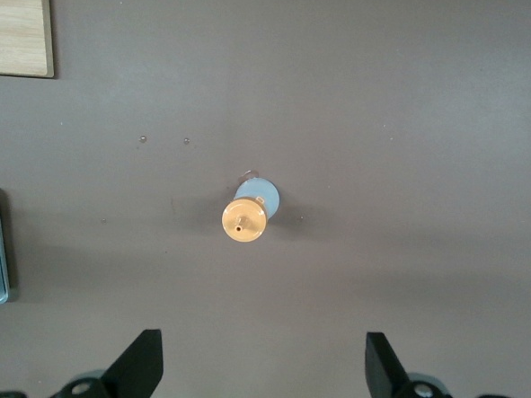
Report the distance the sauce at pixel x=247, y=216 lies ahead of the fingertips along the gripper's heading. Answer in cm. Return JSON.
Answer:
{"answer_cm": 25.3}
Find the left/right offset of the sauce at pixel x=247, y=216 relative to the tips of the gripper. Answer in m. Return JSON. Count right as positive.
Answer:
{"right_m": -0.037}
